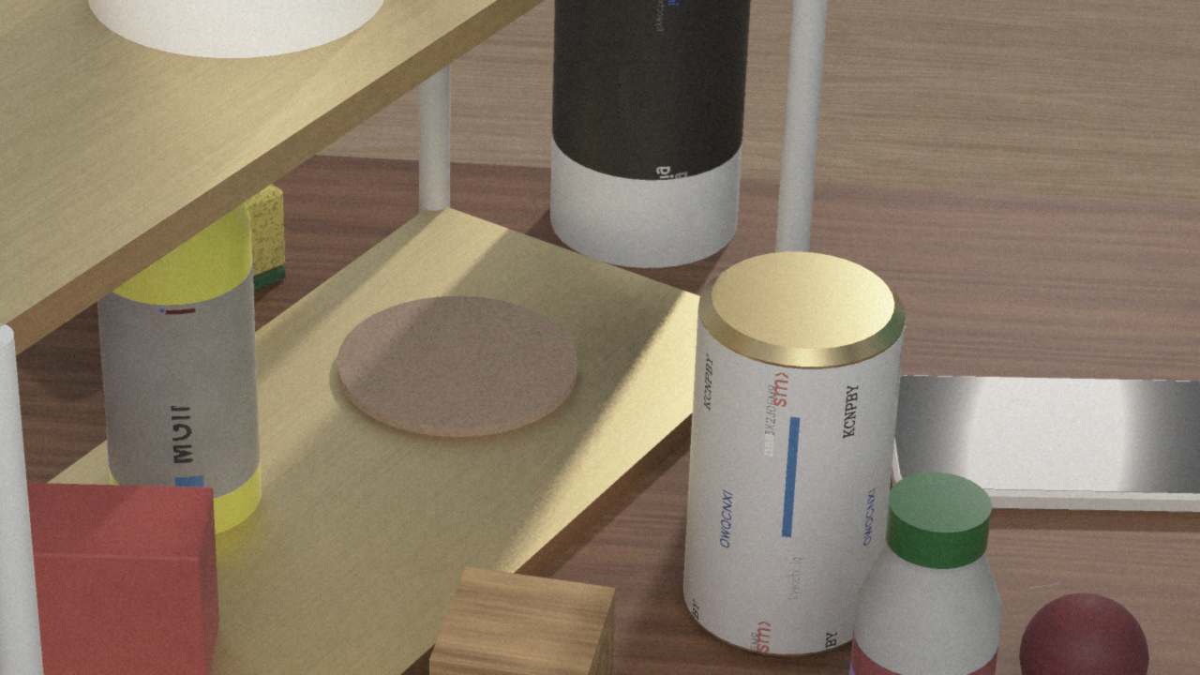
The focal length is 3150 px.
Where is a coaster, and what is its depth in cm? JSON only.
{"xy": [457, 366], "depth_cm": 115.6}
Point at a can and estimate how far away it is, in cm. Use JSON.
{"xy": [789, 449], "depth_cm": 99.1}
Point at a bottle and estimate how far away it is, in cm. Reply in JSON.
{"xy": [930, 584], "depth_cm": 91.0}
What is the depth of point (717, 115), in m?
1.221
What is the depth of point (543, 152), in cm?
282.0
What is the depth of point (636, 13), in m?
1.186
